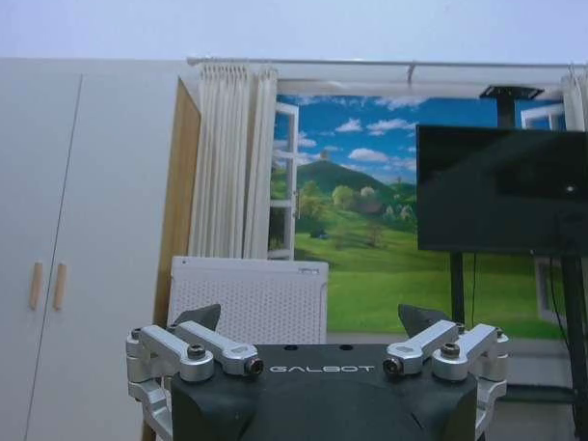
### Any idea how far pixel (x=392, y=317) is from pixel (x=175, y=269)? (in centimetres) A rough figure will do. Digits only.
104

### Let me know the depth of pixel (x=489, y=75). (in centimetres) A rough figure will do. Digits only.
203

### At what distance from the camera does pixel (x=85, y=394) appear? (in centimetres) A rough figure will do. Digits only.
129

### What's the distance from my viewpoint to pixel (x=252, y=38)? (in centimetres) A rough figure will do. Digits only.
209

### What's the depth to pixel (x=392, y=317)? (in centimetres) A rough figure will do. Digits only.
181

